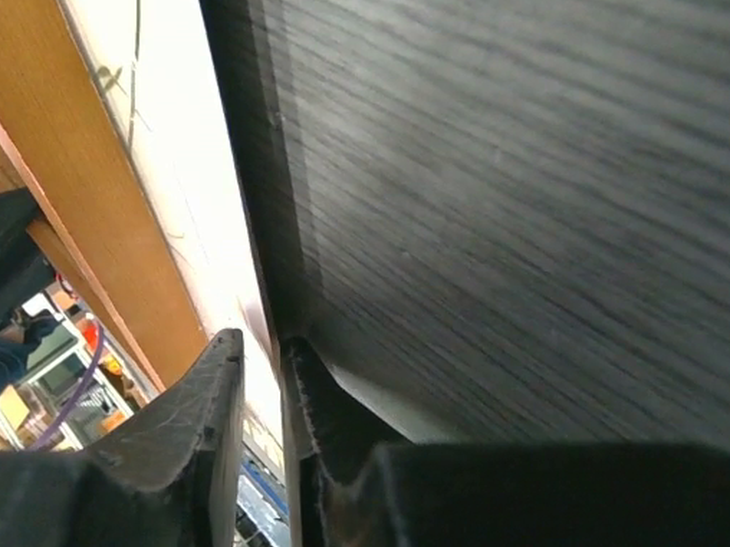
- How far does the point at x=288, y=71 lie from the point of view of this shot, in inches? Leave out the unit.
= 3.1
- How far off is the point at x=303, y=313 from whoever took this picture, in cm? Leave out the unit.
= 13.5
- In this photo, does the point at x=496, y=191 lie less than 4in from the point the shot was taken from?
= yes
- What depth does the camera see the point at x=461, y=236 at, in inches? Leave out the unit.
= 2.9
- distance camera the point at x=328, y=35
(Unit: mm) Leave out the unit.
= 67
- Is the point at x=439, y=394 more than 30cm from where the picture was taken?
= no
